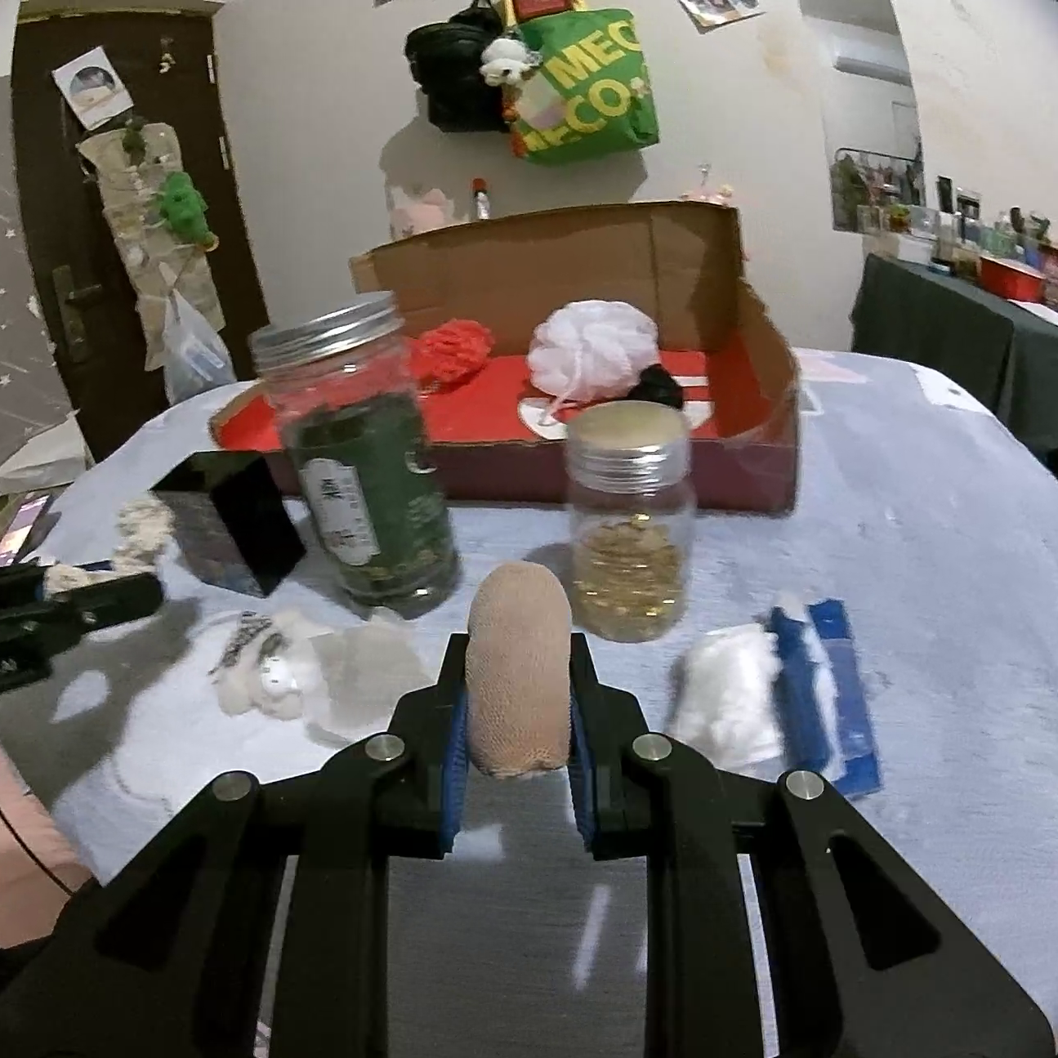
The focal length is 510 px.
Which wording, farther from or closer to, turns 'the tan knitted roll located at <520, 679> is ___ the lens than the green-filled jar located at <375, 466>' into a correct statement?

closer to

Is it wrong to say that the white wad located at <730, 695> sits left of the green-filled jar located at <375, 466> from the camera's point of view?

yes

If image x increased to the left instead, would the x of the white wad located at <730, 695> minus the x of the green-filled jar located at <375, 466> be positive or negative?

negative

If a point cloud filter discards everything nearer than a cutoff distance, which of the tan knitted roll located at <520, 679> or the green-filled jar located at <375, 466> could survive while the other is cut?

the green-filled jar

